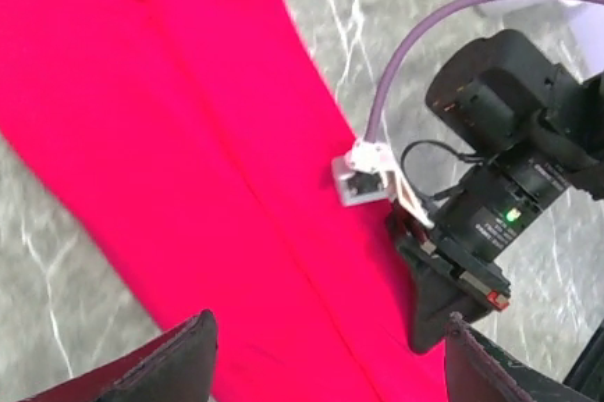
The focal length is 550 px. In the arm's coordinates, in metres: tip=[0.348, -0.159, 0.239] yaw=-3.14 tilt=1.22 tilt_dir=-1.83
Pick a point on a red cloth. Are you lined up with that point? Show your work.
Red cloth: pixel (144, 70)
Going straight down, the gripper lands at: (125, 368)
Error right in the image ≈ -0.015 m, after correcting for the viewing angle (in raw pixels, the point is right of the landing spot)
Error up in the image ≈ 0.192 m
Image right, in the arm's axes = (cos(yaw), sin(yaw)) = (cos(-3.14), sin(-3.14)) = (-1.000, -0.002)
Image up, in the arm's axes = (-sin(yaw), cos(yaw)) = (0.002, -1.000)
Move = error right · image right + error up · image up = -0.015 · (-1.000, -0.002) + 0.192 · (0.002, -1.000) = (0.015, -0.192) m
Goal = tip + move = (0.348, -0.159) + (0.015, -0.192) = (0.363, -0.351) m
Distance to move = √(0.015² + (-0.192)²) = 0.193 m
Lined up (within 0.02 m)? 0.193 ≥ 0.02, so no
